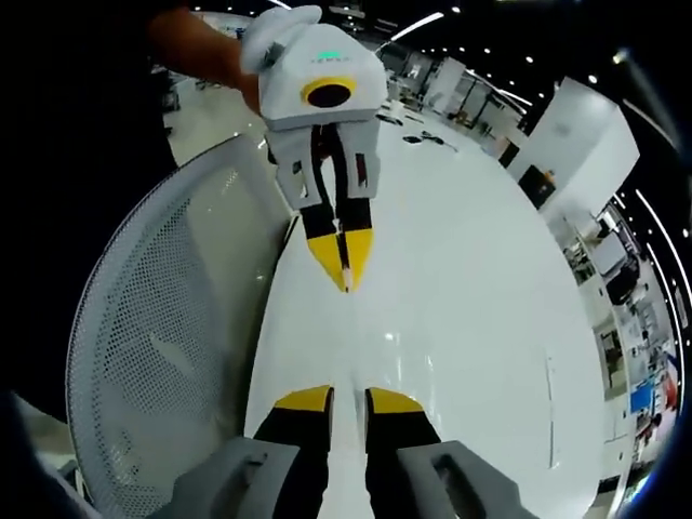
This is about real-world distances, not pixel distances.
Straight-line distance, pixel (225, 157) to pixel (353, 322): 27cm.
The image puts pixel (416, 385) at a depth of 27cm.
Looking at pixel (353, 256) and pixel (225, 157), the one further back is pixel (225, 157).
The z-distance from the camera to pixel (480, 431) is 24cm.
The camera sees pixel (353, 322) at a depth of 29cm.
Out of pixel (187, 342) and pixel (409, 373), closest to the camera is pixel (187, 342).
